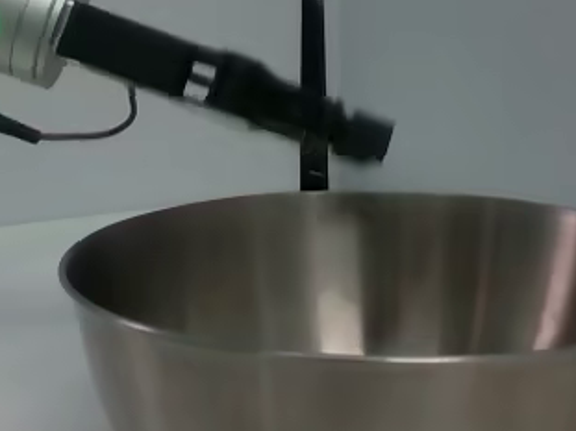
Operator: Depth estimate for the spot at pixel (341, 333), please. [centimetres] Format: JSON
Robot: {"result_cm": 50.3}
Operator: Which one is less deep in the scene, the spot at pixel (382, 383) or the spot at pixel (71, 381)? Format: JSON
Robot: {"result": "spot at pixel (382, 383)"}
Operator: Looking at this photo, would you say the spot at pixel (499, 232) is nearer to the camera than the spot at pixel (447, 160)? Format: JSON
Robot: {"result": true}
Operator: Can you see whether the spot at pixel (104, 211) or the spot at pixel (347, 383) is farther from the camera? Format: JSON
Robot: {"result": "spot at pixel (104, 211)"}
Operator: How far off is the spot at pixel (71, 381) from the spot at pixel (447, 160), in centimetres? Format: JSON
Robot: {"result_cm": 43.5}
